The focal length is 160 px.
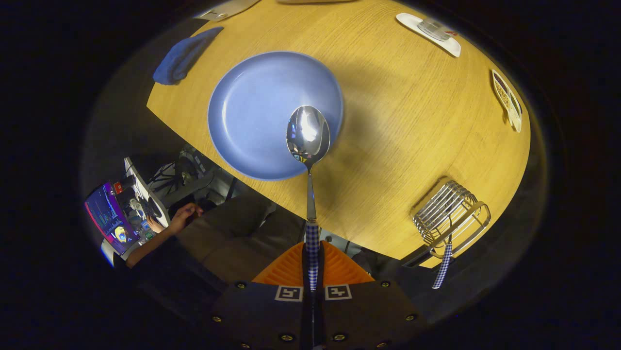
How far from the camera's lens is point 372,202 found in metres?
0.23

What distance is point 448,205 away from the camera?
17.2cm

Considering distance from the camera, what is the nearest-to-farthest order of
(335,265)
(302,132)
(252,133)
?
1. (335,265)
2. (302,132)
3. (252,133)

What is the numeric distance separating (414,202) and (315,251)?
0.639 feet

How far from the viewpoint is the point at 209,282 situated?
17.3 cm

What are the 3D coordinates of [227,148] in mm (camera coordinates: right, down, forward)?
(-134, -58, 216)

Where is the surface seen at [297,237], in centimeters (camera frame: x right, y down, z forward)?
(-5.3, 20.3, 47.3)

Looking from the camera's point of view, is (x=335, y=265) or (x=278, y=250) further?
(x=278, y=250)

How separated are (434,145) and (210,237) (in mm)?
457

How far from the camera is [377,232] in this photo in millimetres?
259

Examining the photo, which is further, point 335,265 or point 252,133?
point 252,133

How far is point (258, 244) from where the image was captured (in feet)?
1.11

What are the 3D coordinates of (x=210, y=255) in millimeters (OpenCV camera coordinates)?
(-201, 165, 229)

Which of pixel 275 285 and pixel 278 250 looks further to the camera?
pixel 278 250

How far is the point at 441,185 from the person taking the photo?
0.19 meters

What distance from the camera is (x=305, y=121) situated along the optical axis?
0.14 metres

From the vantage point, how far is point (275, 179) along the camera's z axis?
20.6 centimetres

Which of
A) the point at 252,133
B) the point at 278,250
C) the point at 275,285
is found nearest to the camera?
the point at 275,285

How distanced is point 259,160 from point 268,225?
305 mm

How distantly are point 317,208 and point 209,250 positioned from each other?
0.786 feet

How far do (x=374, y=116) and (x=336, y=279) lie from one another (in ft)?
0.67

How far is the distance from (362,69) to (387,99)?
0.06 meters

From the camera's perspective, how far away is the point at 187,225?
29.0cm
